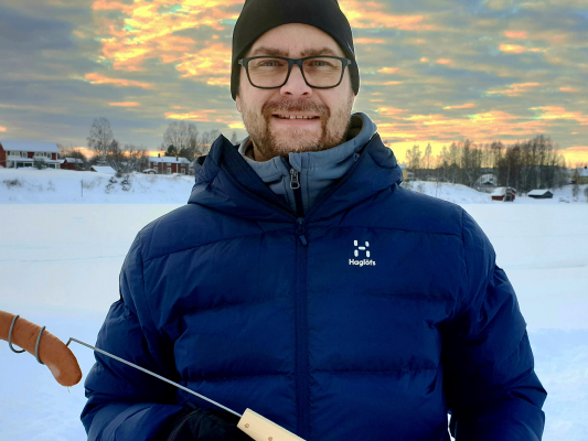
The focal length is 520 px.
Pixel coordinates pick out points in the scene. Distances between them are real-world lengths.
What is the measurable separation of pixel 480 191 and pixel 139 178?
42.4 meters

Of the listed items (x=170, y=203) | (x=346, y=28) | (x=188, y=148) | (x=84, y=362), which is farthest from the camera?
(x=188, y=148)

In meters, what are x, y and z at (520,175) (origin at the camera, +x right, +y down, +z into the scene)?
(34.55, -6.83, 78.12)

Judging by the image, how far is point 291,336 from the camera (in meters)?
1.47

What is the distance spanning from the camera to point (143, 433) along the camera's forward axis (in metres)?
1.49

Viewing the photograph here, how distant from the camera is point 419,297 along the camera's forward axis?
1528mm

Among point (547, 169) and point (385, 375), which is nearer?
point (385, 375)

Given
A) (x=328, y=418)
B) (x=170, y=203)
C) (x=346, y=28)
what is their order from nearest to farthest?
(x=328, y=418), (x=346, y=28), (x=170, y=203)

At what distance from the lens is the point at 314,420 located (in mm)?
1437

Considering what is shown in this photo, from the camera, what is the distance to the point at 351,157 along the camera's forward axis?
1708 mm

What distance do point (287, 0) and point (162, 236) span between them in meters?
0.97

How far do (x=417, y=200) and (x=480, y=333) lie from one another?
18.4 inches

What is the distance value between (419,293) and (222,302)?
23.1 inches

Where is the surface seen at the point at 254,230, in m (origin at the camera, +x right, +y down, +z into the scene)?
(-0.12, 0.03, 1.62)

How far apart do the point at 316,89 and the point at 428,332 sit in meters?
0.88

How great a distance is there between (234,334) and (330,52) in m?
1.04

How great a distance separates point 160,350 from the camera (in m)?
1.71

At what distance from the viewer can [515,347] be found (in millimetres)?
1618

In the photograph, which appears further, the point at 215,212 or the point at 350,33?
the point at 350,33

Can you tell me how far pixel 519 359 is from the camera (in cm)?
163

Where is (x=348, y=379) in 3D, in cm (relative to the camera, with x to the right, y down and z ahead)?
(15, 45, 145)

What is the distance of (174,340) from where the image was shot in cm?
167

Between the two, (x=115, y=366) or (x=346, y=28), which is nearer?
(x=115, y=366)
